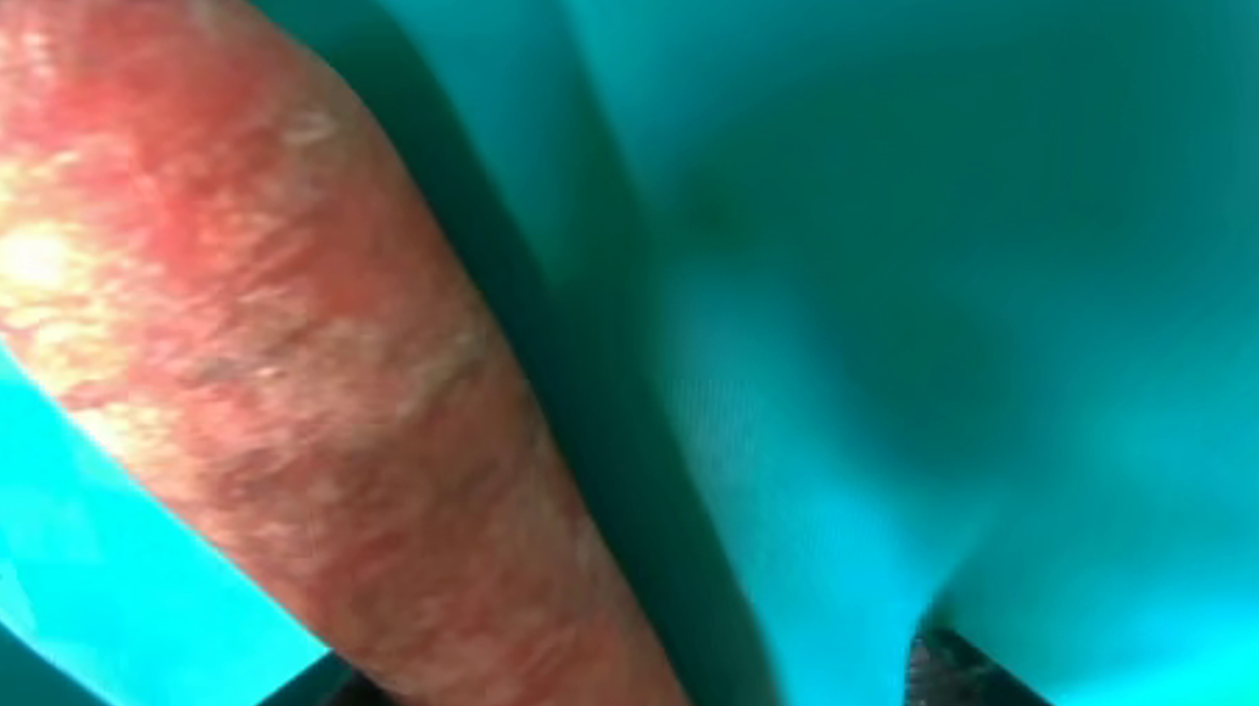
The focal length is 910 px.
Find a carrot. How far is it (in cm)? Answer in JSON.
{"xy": [171, 210], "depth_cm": 5.4}
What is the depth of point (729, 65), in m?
0.071
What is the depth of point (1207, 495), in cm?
8.2
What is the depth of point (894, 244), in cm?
7.6
